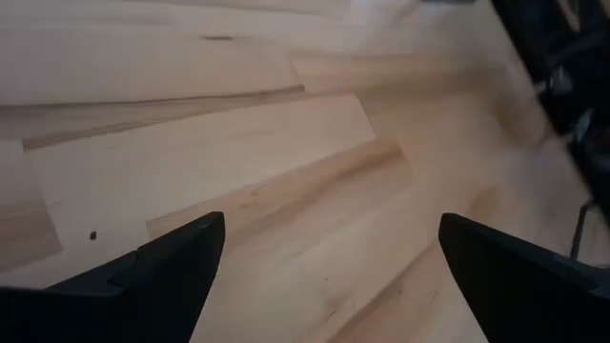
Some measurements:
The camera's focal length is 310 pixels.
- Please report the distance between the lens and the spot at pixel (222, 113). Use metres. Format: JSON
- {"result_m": 0.173}
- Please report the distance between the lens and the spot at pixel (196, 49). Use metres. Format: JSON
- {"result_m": 0.176}
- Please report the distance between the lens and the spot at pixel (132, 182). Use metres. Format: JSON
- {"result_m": 0.135}
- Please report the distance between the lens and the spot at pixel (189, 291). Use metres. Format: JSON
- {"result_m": 0.081}
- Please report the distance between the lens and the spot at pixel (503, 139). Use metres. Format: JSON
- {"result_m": 0.406}
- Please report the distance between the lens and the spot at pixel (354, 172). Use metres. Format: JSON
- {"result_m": 0.221}
